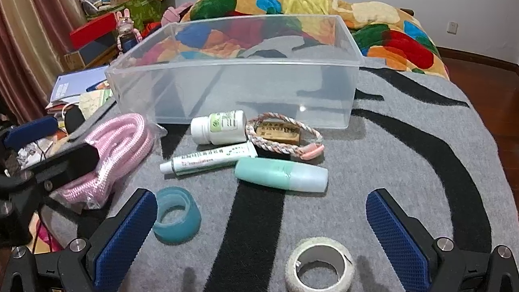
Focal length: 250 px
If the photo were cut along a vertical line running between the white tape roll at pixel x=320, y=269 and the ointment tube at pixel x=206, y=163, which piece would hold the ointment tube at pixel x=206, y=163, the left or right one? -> left
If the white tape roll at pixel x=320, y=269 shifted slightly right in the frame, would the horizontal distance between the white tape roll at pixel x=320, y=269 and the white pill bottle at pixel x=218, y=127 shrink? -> no
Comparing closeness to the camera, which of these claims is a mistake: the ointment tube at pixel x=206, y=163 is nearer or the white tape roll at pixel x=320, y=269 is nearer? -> the ointment tube is nearer
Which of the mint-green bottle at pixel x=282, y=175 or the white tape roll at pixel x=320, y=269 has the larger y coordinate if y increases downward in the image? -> the white tape roll
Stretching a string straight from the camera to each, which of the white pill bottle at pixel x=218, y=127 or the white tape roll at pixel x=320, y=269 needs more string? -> the white pill bottle
